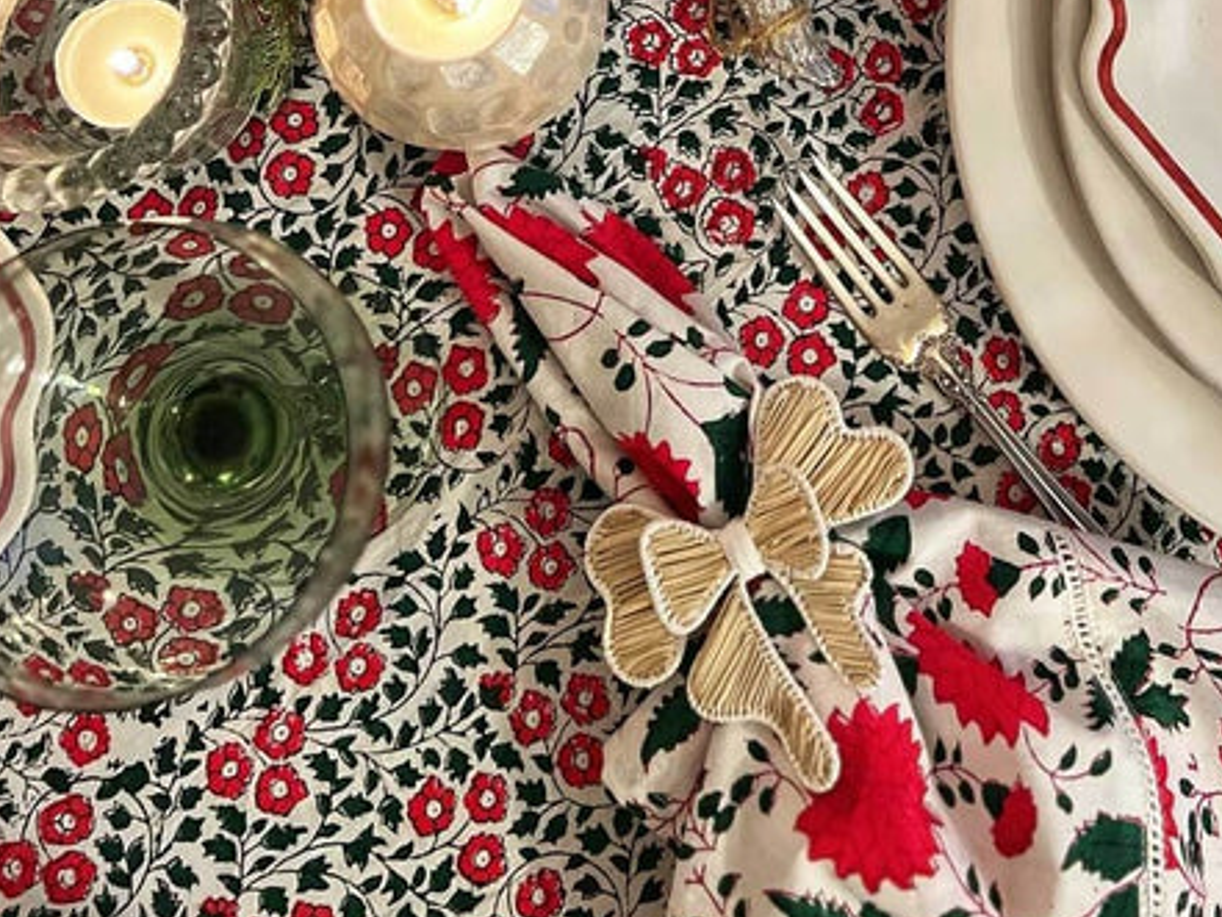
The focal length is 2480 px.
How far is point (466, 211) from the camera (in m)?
0.623
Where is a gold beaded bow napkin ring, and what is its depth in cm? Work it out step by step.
Position in the image: (744, 552)
Opposite edges: (688, 699), (843, 419)
Size in the image = √((843 − 688)² + (699 − 419)²) = 320 px
True size ≈ 7.7 cm
Depth = focal length × true size / size in the image = 2480 × 7.7 / 320 = 59.7 cm
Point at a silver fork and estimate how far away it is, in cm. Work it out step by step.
Position in the image: (904, 317)
Opposite edges: (793, 178), (1090, 530)
Size in the image = √((1090 − 793)² + (530 − 178)²) = 461 px
True size ≈ 11.8 cm
Depth = focal length × true size / size in the image = 2480 × 11.8 / 461 = 63.5 cm
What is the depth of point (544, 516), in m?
0.634
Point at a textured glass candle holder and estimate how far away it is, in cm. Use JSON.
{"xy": [453, 12], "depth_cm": 59.6}
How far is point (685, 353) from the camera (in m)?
0.611
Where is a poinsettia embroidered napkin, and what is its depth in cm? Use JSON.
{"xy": [918, 752], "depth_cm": 58.6}
